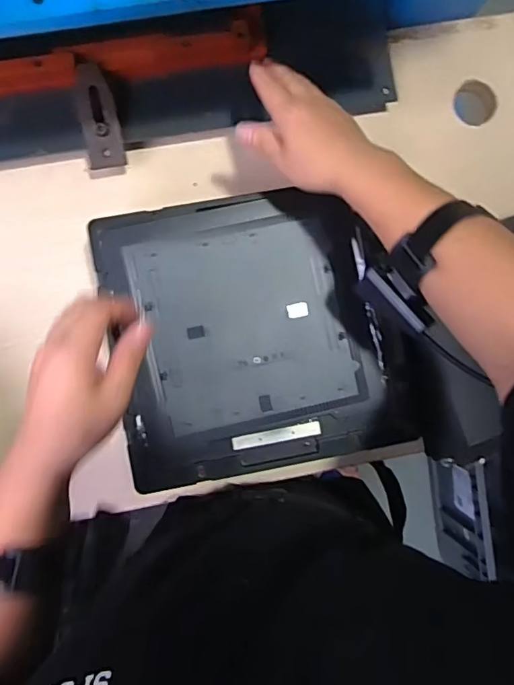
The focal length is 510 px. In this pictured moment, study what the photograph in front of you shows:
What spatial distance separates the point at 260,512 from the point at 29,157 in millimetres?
445

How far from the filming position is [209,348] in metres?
0.502

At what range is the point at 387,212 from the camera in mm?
396

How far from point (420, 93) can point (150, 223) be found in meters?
0.354

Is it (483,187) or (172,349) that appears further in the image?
(483,187)

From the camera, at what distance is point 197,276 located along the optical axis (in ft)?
1.626

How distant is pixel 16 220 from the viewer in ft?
1.849

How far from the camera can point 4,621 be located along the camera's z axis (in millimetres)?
341

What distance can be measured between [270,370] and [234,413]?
55 millimetres

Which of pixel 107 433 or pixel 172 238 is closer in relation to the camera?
pixel 107 433

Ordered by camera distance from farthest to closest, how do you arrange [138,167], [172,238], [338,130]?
[138,167], [172,238], [338,130]

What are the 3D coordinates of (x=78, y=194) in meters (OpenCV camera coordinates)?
(-0.198, -0.165, 0.566)

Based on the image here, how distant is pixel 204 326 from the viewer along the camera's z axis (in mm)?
501

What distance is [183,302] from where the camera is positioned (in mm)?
498

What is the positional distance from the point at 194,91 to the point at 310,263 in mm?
227

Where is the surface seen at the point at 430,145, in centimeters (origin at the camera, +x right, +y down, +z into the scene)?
(20.1, -22.8, 59.2)

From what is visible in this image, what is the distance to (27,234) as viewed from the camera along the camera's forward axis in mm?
564

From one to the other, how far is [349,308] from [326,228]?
0.273 feet

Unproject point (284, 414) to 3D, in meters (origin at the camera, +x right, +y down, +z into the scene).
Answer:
(0.028, 0.071, 0.507)

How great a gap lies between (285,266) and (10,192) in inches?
12.47

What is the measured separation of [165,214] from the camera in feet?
1.635

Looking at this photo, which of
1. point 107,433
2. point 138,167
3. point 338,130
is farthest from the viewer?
point 138,167

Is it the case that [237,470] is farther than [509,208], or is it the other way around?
[509,208]
